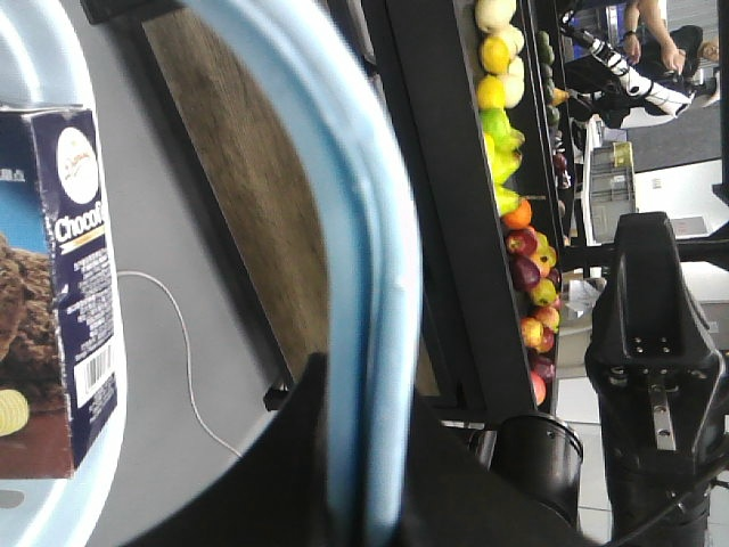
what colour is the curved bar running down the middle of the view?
light blue

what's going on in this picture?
it's a tilted view past a light blue curved bar, with a dark snack box on the left, a row of colourful fruit on dark shelving, black robot parts on the right and a person in the background.

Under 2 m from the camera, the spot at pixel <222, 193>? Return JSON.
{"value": true}

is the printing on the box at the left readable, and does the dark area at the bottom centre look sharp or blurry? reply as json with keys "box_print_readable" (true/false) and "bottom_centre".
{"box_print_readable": true, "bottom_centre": "blurry"}

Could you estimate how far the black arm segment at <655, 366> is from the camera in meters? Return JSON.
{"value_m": 0.290}

